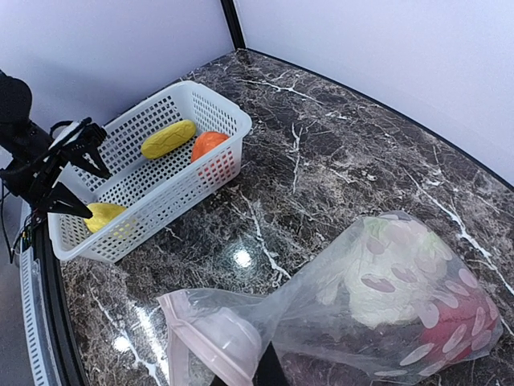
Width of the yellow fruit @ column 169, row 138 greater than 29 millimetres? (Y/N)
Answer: Y
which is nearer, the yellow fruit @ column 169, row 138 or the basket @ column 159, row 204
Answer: The basket
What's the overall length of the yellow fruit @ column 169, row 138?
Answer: 4.7 inches
